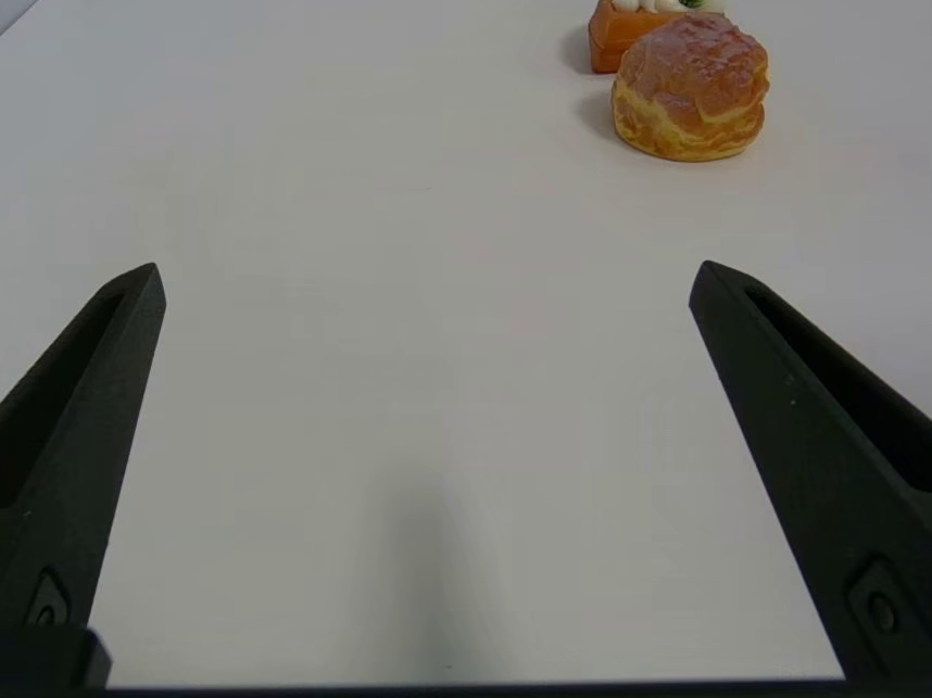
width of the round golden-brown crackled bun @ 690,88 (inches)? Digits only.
2.8
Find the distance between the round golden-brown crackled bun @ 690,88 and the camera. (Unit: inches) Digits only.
12.9
